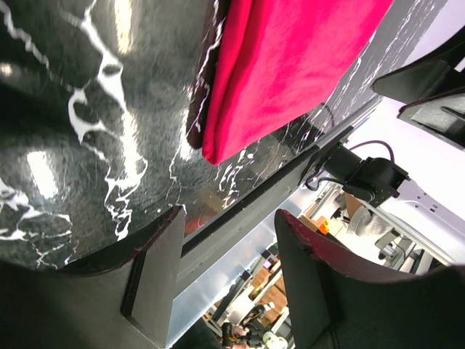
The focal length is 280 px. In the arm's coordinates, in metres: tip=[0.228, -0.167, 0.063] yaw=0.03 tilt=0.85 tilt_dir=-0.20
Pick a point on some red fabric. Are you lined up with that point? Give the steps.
Red fabric: pixel (288, 51)
Going straight down, the gripper lands at: (162, 155)
Offset right in the image ≈ 0.096 m
Offset up in the image ≈ 0.027 m
Image right, in the arm's axes = (cos(yaw), sin(yaw)) = (cos(0.03), sin(0.03)) = (1.000, 0.030)
Image up, in the arm's axes = (-sin(yaw), cos(yaw)) = (-0.030, 1.000)
Move = offset right × image right + offset up × image up = 0.096 × (1.000, 0.030) + 0.027 × (-0.030, 1.000) = (0.095, 0.030) m
Target = tip + move = (0.228, -0.167) + (0.095, 0.030) = (0.323, -0.137) m
Distance to move = √(0.095² + 0.030²) = 0.100 m
Lined up (within 0.02 m)? 0.100 ≥ 0.02, so no
